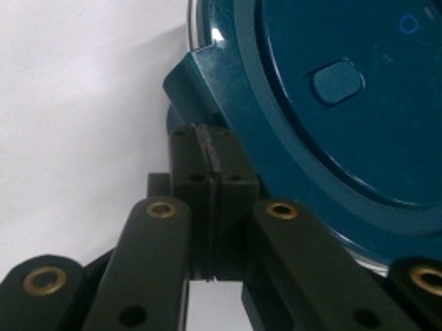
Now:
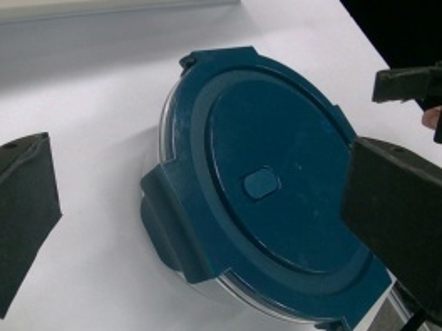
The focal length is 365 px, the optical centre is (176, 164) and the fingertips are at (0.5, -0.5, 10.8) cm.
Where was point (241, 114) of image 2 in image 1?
out of view
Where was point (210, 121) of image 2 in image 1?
out of view
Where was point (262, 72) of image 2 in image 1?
out of view
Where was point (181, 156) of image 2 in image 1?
[221, 41]
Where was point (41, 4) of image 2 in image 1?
out of view
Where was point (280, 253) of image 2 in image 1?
[364, 178]
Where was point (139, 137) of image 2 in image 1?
[167, 38]
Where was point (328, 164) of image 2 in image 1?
[428, 58]
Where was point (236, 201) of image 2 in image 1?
[302, 107]
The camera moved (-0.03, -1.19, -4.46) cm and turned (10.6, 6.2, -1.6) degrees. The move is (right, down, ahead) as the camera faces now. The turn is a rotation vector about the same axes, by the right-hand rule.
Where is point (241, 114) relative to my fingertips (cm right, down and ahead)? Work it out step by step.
Match in image 1: out of view, so can't triangulate
Depth ≈ 18.4 cm
Right of the camera = (x - centre x) * depth / focal length = (241 - 176) * 18.4 / 365 = 3.3 cm
Down from the camera = (y - centre y) * depth / focal length = (114 - 164) * 18.4 / 365 = -2.5 cm
Offset = (right, down, depth) - fingertips = (3.3, -2.5, 18.4) - (0.5, -0.5, 10.8) = (2.8, -2.0, 7.6) cm
Would closing now pinch that exact spot? no
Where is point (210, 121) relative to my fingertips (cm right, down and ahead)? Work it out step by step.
Match in image 1: out of view, so can't triangulate
Depth ≈ 17.1 cm
Right of the camera = (x - centre x) * depth / focal length = (210 - 176) * 17.1 / 365 = 1.6 cm
Down from the camera = (y - centre y) * depth / focal length = (121 - 164) * 17.1 / 365 = -2.0 cm
Offset = (right, down, depth) - fingertips = (1.6, -2.0, 17.1) - (0.5, -0.5, 10.8) = (1.1, -1.5, 6.3) cm
Would closing now pinch that exact spot? no
